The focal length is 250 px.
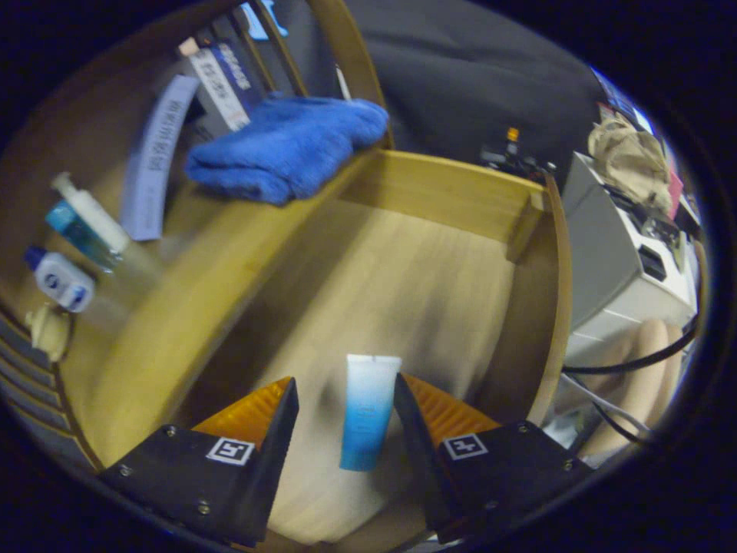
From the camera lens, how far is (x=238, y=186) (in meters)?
0.181

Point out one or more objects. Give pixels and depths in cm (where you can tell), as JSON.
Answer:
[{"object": "pale flat booklet", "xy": [155, 165], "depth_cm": 18.4}, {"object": "blue-and-white tube", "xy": [368, 410]}, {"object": "small bottle", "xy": [63, 280]}, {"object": "book spines", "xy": [224, 85]}]

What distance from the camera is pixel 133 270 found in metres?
0.201

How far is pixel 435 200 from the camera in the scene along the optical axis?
0.926 ft

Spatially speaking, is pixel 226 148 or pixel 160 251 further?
pixel 160 251

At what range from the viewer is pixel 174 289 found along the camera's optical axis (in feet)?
0.540

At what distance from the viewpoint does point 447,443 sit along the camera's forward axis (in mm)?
67

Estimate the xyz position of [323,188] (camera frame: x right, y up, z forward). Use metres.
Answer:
(-0.039, 0.091, 0.210)

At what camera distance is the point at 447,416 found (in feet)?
0.308

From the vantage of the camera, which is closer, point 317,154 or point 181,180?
point 317,154

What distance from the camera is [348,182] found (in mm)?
225

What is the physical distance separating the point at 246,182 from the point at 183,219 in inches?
5.42

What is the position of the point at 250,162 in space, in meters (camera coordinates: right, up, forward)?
(-0.091, 0.106, 0.165)

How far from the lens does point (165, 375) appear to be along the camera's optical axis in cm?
11.6

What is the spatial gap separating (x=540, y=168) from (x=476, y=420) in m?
0.938

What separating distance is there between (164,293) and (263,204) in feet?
0.427

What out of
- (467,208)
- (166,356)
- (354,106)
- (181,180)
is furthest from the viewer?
(181,180)

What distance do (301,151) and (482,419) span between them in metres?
0.234
